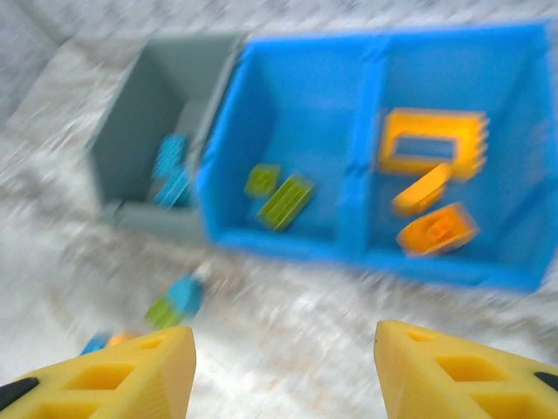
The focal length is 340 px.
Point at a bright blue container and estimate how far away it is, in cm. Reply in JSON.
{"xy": [307, 104], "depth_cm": 46.2}
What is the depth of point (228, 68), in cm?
38.2
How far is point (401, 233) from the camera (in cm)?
33.7
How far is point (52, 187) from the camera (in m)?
0.543
